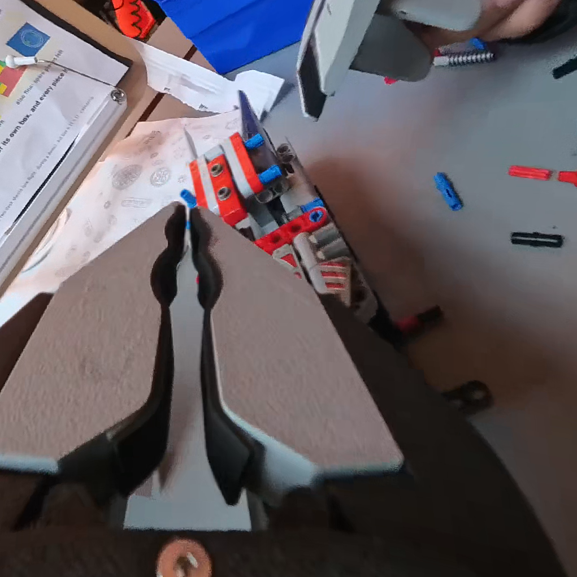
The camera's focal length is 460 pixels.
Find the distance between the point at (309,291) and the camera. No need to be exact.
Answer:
100 millimetres.
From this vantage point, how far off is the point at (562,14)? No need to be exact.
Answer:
240 millimetres.
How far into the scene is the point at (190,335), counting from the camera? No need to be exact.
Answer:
264 millimetres.
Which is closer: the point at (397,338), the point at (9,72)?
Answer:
The point at (397,338).
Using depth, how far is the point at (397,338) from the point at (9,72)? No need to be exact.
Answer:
348 millimetres.
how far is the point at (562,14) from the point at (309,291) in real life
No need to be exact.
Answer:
228 millimetres.
